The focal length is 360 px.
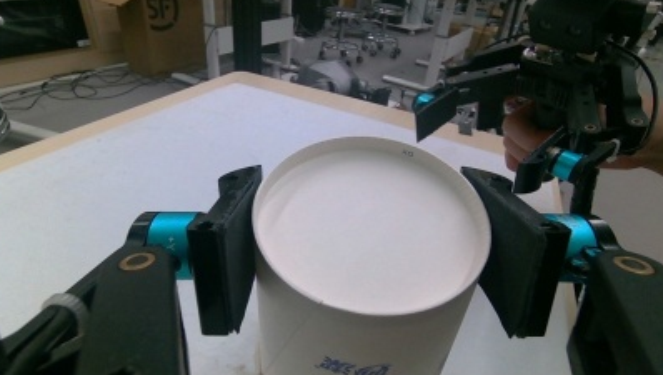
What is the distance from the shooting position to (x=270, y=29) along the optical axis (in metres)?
2.420

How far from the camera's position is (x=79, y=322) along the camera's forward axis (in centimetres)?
6.0

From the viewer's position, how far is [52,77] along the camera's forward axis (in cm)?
225.7

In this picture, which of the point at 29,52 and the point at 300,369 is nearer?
the point at 300,369

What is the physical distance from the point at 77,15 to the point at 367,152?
2959 millimetres

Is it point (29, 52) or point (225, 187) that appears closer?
point (225, 187)

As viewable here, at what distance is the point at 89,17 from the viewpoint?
91.90 inches

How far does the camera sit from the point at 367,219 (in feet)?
0.298

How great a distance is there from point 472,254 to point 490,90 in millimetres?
202

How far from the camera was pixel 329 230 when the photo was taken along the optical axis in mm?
88

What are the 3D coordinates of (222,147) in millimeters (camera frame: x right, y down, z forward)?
(-129, -47, 427)

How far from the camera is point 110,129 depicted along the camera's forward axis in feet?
1.438

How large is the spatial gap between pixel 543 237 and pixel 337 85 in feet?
6.527

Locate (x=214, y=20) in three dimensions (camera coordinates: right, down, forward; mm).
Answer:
(-683, -969, 2093)

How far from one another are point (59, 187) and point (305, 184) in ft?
1.120

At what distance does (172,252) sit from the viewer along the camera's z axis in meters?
0.080

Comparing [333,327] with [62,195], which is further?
[62,195]

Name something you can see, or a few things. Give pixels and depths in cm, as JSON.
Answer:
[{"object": "held paper cup", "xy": [367, 265], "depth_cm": 8.2}, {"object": "brown cardboard box", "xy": [154, 19], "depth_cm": 222.5}]
